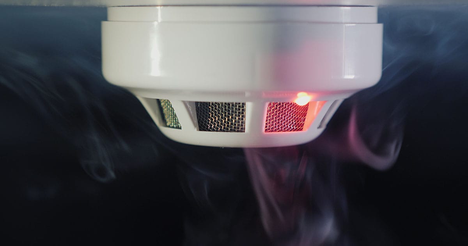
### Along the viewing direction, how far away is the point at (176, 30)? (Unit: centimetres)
25.1 cm

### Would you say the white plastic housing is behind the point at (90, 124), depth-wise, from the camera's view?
no

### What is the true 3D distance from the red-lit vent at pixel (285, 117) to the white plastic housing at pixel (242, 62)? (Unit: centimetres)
4.4 cm

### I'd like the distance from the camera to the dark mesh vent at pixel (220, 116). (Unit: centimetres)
28.1 cm

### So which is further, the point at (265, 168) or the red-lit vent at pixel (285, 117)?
the point at (265, 168)

